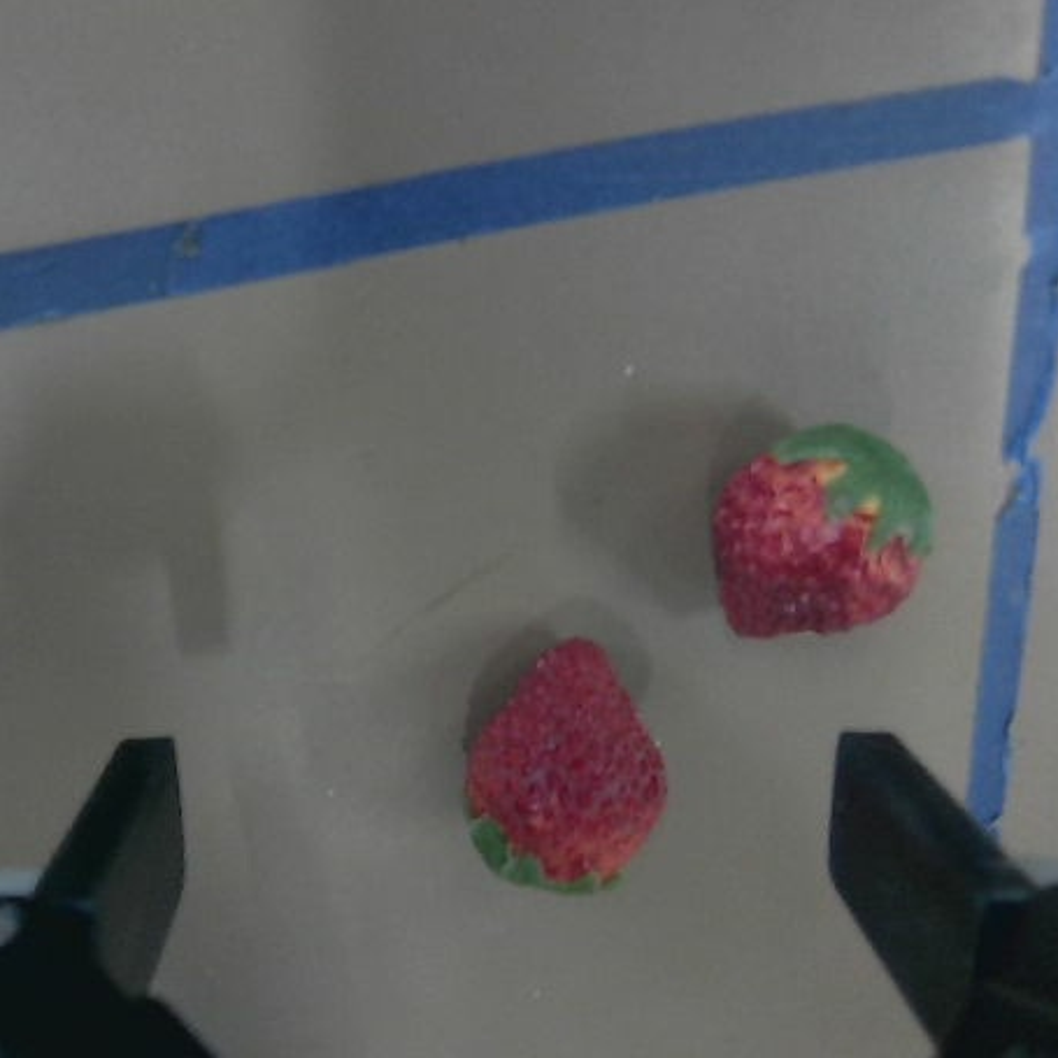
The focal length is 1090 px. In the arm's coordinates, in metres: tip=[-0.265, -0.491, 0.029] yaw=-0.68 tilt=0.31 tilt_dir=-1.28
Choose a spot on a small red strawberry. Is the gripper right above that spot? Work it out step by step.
Small red strawberry: pixel (563, 766)
Going straight down, the gripper lands at: (456, 672)
Error right in the image ≈ 0.011 m
Error up in the image ≈ -0.005 m
Image right, in the arm's axes = (cos(yaw), sin(yaw)) = (cos(-0.68), sin(-0.68)) = (0.778, -0.629)
Image up, in the arm's axes = (-sin(yaw), cos(yaw)) = (0.629, 0.778)
Move = error right × image right + error up × image up = 0.011 × (0.778, -0.629) + (-0.005) × (0.629, 0.778) = (0.005, -0.011) m
Target = tip + move = (-0.265, -0.491) + (0.005, -0.011) = (-0.260, -0.502) m
Distance to move = √(0.005² + (-0.011)²) = 0.012 m
Lined up (within 0.02 m)? 0.012 < 0.02, so yes
